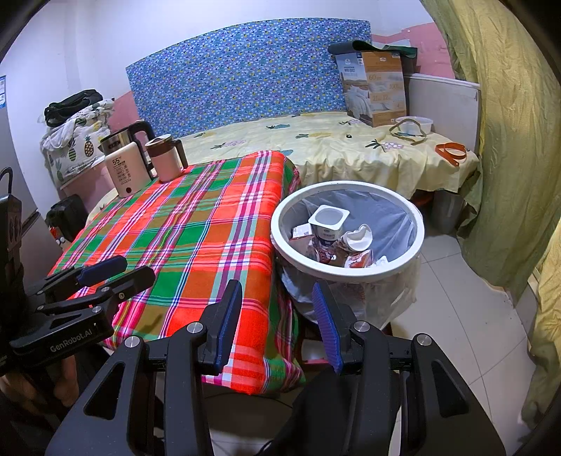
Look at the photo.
### How far is the round white-rimmed bin at x=351, y=272 from me, looking through this camera (inches)?
9.1in

### For this image, determine the depth of pixel x=423, y=298. Use inches.
26.5in

### Pixel x=348, y=122 and the crumpled wrapper at x=358, y=242: which of them is farther from the lens?
Pixel x=348, y=122

### the depth at the white yoghurt cup at x=330, y=221 (inches)?
15.1in

### is pixel x=138, y=143 nearer to camera compared to pixel x=185, y=60
True or false?
True

### What's the range from the camera to pixel x=200, y=65 (inches)?
46.0in

